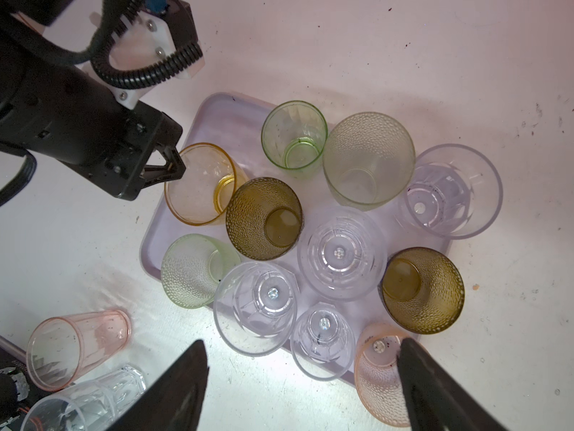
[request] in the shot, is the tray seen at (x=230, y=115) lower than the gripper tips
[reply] Nope.
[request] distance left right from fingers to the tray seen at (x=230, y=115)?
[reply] Left 4.4 inches.
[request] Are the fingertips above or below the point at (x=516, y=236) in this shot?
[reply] Below.
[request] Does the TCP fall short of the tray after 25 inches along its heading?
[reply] Nope.
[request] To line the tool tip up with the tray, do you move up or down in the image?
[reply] Up.
